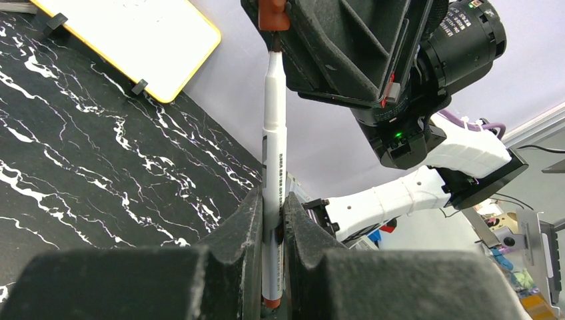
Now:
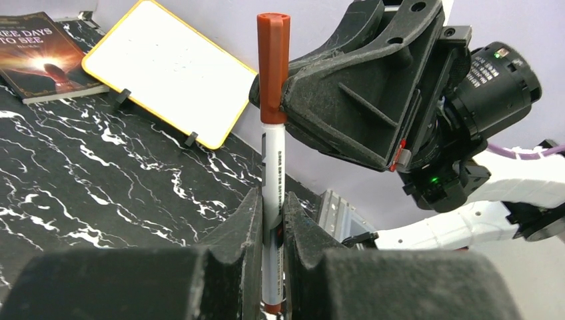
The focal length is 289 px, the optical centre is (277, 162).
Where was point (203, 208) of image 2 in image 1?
[149, 163]
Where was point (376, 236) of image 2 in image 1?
[327, 203]
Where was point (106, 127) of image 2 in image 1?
[32, 54]
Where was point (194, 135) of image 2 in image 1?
[144, 83]
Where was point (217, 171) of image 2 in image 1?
[166, 127]
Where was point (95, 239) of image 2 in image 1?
[13, 180]
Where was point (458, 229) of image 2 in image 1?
[401, 197]
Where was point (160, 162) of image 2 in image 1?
[100, 106]
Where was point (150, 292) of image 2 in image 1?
on the gripper
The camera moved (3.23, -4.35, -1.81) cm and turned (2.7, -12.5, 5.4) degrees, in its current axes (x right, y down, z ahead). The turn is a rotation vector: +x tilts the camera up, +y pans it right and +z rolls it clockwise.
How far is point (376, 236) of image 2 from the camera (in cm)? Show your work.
In image 1: (327, 203)
Lens distortion: small
Without the rotation = (327, 203) rotated by (-2.7, 12.5, -5.4) degrees = (401, 212)
Shift in x = 401 - 376 = 25 px
Pixels from centre = 401 - 277 = 124 px
Depth = (focal length * move right - pixels from centre * move ahead) / shift = (289 * 3.23 - 124 * (-1.81)) / 25 = (933.47 - (-224.44)) / 25 = 1157.91 / 25 = 46.3 cm
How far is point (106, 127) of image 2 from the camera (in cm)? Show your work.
In image 1: (32, 54)
Lens distortion: small
Without the rotation = (32, 54) rotated by (-2.7, 12.5, -5.4) degrees = (120, 100)
Shift in y = 100 - 127 = -27 px
Pixels from centre = 100 - 162 = -62 px
Depth = (focal length * move down - pixels from centre * move ahead) / shift = (289 * (-4.35) - (-62) * (-1.81)) / (-27) = (-1257.15 - 112.22) / (-27) = -1369.37 / (-27) = 50.7 cm
